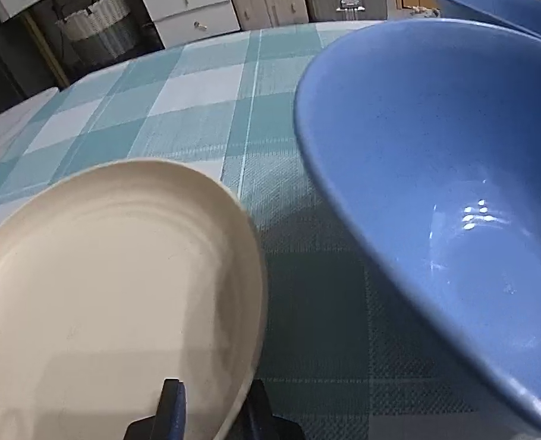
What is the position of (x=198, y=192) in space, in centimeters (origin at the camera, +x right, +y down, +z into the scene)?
(-3.5, -1.4, 18.0)

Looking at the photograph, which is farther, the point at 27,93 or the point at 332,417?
the point at 27,93

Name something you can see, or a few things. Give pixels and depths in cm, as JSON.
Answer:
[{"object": "blue bowl", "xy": [491, 224], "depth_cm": 14.7}]

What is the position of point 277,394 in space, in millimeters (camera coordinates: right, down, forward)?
(4, 62, 122)

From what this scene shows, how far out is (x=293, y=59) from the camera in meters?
0.31

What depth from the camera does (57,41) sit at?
4.933 ft

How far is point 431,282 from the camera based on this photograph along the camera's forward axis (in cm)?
13.7

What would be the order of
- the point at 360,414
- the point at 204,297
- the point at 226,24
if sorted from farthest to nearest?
the point at 226,24
the point at 204,297
the point at 360,414

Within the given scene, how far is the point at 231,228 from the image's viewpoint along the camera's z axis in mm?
163

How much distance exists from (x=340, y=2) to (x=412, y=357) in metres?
1.59

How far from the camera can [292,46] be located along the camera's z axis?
13.08 inches

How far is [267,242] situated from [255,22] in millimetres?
1532

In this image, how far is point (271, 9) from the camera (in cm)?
137.8

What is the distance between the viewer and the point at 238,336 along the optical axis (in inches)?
5.22

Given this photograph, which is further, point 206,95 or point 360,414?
point 206,95

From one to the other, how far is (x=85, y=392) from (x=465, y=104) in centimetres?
20.4

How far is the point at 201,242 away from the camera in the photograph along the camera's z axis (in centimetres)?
17.1

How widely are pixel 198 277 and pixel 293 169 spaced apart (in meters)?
0.08
